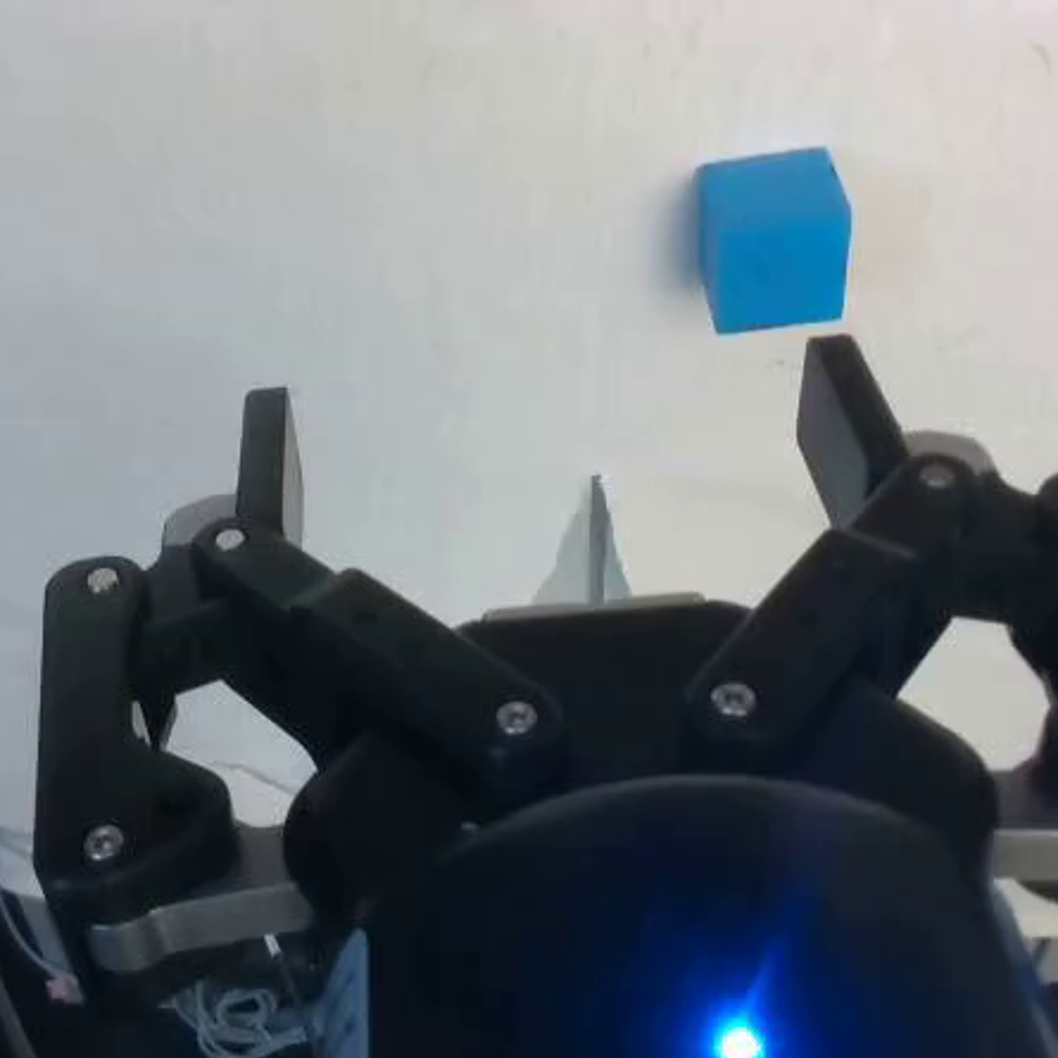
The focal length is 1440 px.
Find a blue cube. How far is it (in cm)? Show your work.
Location: (776, 234)
Edges: (760, 156), (784, 326)
Apparent size = √((784 − 760)² + (326 − 156)²) = 172 px
Actual size ≈ 6.7 cm
Depth = focal length × actual size / apparent size = 1440 × 6.7 / 172 = 56.1 cm
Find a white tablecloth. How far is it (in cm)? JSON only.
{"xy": [203, 215], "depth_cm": 59.9}
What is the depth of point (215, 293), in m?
0.626
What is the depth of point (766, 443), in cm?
67.9
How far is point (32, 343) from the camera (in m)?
0.647
